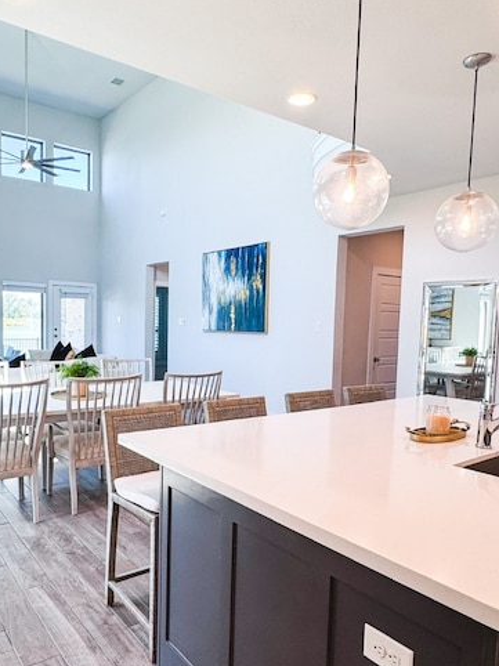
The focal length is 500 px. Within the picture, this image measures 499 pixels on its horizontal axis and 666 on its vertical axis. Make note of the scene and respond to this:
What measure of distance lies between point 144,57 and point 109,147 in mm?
7918

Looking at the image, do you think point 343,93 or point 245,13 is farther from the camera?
point 343,93

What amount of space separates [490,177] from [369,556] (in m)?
4.24

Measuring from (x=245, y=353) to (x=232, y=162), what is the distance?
2539 mm

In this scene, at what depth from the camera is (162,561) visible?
5.79ft

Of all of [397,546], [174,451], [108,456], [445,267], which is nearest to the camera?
[397,546]

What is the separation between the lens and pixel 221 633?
1472mm

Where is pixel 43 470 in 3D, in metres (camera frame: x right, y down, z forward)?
(-1.69, 1.13, 3.86)

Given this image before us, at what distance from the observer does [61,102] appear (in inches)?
372

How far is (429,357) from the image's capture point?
16.0 feet

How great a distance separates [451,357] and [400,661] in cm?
404

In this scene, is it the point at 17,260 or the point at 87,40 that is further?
the point at 17,260

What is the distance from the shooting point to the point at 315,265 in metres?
5.73

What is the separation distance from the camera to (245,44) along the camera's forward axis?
95.5 inches

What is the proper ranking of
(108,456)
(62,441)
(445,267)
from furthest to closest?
(445,267) → (62,441) → (108,456)

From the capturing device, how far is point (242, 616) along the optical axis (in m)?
1.40

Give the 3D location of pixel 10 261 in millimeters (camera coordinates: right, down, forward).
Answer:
(-4572, -1318, 9219)

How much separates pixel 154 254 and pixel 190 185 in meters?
1.42

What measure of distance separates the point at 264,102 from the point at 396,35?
0.98 m

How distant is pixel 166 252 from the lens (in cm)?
807

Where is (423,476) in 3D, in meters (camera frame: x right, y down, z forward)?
(0.53, 0.45, 1.55)

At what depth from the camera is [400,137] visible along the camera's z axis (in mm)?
3616

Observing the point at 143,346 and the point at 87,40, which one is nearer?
the point at 87,40
